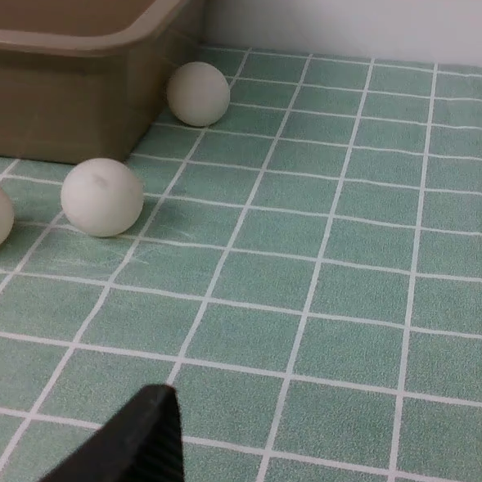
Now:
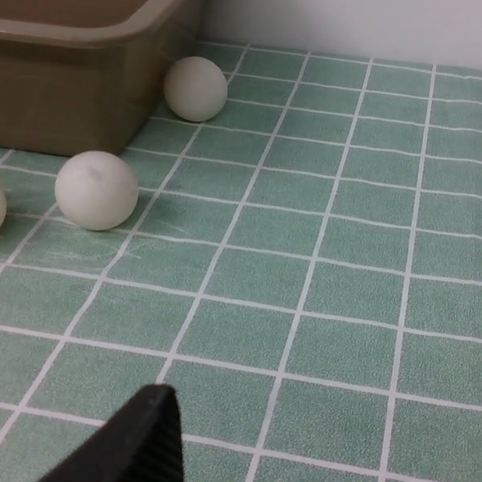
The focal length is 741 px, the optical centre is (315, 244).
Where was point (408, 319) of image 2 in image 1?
[415, 318]
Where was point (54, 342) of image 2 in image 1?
[63, 349]
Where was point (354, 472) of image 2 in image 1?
[364, 472]
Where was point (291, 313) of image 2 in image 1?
[298, 314]
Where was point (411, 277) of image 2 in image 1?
[416, 275]
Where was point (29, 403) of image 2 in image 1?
[40, 409]
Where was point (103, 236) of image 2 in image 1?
[110, 242]
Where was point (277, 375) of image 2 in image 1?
[285, 376]
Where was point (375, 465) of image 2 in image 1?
[384, 464]
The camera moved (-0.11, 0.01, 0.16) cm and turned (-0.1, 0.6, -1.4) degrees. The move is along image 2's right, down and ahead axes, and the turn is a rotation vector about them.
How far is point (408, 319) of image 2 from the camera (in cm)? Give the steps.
In image 1: (415, 318)
Lens distortion: small
Without the rotation = (415, 318) rotated by (0.1, -0.6, 1.4) degrees = (405, 319)
Disparity in x = 405 - 408 = -3 px, too small to triangulate
Depth ≈ 33.3 cm
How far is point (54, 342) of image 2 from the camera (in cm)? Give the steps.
In image 1: (63, 349)
Lens distortion: small
Without the rotation = (63, 349) rotated by (0.1, -0.6, 1.4) degrees = (52, 342)
Disparity in x = 52 - 54 = -2 px, too small to triangulate
Depth ≈ 31.2 cm
